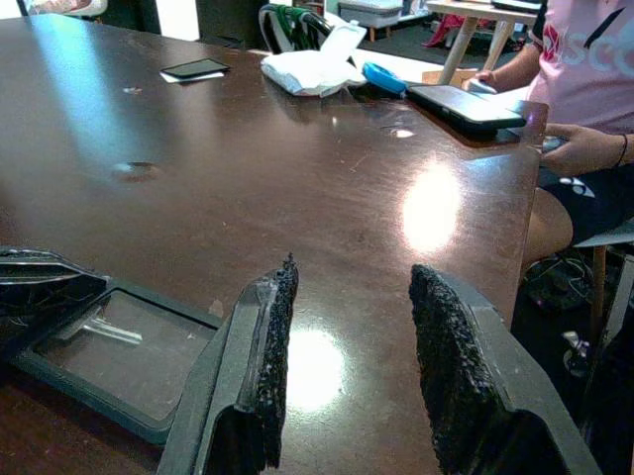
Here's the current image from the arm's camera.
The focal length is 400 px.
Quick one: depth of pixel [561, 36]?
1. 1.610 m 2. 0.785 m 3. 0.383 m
2

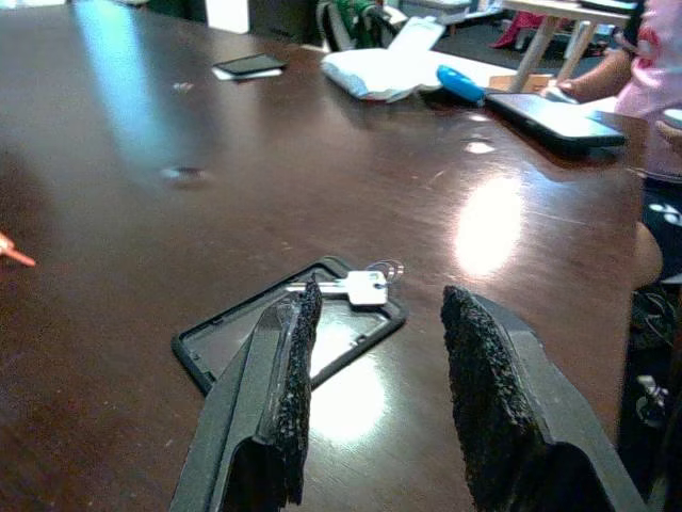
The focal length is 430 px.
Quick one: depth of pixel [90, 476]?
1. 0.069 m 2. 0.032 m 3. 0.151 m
3

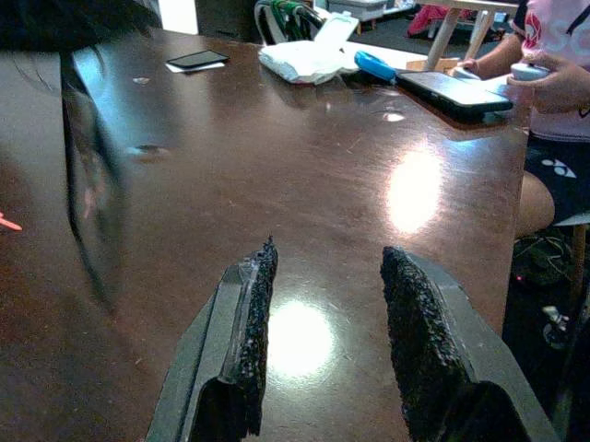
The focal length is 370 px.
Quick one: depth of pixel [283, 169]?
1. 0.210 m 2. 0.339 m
2

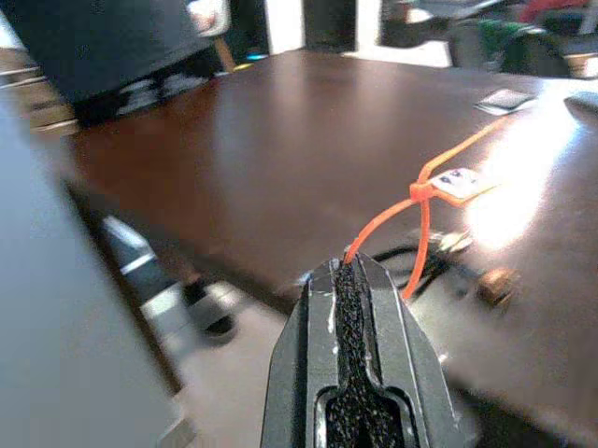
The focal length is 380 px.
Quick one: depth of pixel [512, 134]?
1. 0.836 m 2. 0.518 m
2

